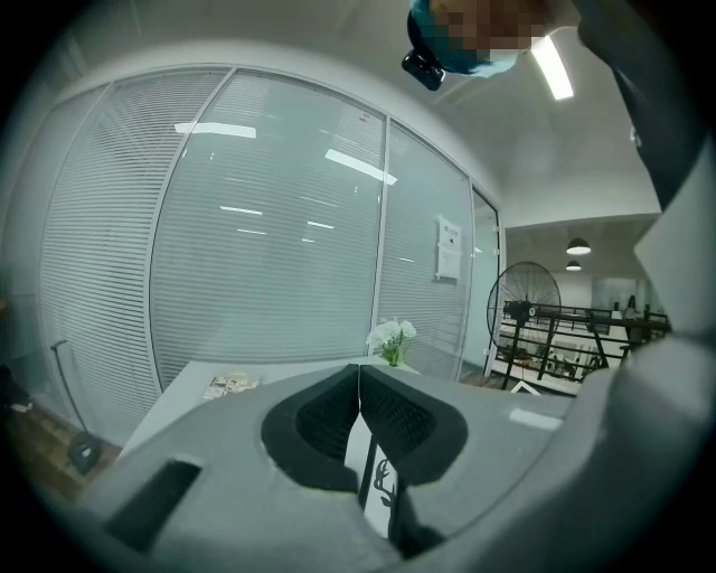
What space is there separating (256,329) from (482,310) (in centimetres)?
216.4

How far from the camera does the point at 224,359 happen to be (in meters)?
0.58

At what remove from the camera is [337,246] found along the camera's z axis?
31.79 inches

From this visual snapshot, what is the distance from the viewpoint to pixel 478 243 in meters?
1.59

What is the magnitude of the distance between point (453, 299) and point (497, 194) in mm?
1962

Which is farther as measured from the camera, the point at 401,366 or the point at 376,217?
the point at 376,217

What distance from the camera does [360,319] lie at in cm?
88.2

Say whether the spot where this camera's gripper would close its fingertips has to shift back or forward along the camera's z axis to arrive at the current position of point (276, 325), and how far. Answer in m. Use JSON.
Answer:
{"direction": "forward", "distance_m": 0.579}

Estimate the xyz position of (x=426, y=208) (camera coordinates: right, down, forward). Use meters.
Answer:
(0.488, -0.547, 1.106)

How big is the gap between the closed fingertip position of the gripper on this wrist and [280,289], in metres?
0.68

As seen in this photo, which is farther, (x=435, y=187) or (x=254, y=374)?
(x=435, y=187)

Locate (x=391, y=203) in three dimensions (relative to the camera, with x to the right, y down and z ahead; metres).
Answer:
(0.194, -0.494, 0.953)

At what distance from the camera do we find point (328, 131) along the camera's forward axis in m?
0.74

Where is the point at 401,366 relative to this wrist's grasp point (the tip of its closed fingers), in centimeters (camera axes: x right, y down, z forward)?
(19.9, 35.0, 65.8)

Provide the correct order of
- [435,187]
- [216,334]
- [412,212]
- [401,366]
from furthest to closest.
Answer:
1. [435,187]
2. [412,212]
3. [401,366]
4. [216,334]

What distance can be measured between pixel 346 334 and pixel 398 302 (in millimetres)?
378

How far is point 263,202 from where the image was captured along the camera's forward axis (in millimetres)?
635

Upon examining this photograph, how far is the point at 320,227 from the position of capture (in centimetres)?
76.4

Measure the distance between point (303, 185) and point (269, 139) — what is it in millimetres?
309

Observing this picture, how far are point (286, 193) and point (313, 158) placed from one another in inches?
9.70

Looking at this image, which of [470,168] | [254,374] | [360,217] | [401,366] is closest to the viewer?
[254,374]

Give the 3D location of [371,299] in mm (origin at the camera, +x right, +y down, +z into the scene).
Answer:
(71, 81, 911)

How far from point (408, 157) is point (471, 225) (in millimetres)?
912

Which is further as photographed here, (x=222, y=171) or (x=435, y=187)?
(x=435, y=187)

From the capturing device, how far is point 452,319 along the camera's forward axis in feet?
4.30

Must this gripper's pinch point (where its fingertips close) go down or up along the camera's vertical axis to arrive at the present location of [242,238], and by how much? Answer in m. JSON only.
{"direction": "up", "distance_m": 0.243}

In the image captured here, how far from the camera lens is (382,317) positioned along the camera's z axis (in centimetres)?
95.3
